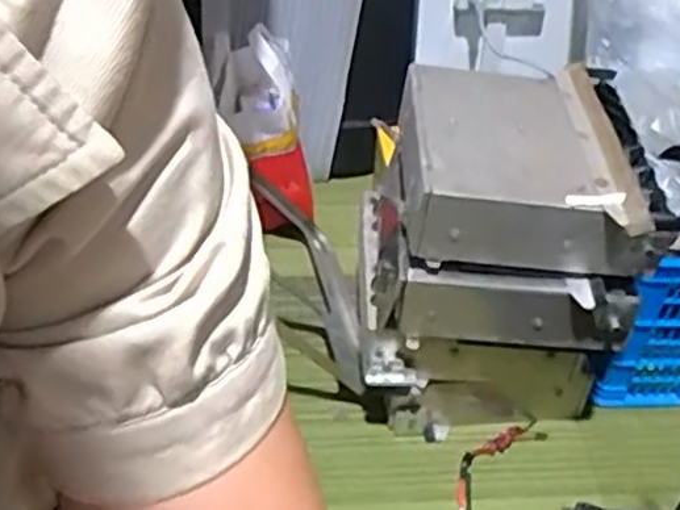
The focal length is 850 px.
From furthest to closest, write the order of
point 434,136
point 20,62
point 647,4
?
1. point 647,4
2. point 434,136
3. point 20,62

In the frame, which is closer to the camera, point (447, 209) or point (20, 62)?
point (20, 62)

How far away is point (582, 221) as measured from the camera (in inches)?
33.80

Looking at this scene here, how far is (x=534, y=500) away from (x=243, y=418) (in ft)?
2.92

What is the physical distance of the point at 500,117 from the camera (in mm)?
934

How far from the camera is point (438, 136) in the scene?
0.94 m

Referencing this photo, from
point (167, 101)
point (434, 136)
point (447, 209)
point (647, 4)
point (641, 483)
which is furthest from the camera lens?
point (647, 4)

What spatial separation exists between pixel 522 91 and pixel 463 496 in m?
0.50

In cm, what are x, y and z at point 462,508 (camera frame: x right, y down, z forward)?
(14.8, 30.5, 102.1)

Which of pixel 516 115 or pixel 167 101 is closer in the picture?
pixel 167 101

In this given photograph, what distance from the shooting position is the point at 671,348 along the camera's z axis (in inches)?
43.94

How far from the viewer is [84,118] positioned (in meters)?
0.18

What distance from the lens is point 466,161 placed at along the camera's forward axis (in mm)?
898

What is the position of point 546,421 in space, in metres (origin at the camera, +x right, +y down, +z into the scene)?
(0.281, 0.227, 1.150)

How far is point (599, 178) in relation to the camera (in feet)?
2.91

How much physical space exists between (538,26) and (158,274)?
1571 mm

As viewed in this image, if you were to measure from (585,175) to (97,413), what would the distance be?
755mm

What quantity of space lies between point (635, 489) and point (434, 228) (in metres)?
0.47

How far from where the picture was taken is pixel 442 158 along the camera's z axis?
35.59 inches

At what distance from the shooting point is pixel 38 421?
0.22 meters

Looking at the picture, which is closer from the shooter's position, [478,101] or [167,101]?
[167,101]

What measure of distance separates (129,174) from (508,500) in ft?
3.08

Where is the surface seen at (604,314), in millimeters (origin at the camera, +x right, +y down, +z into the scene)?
(282, 64, 899)
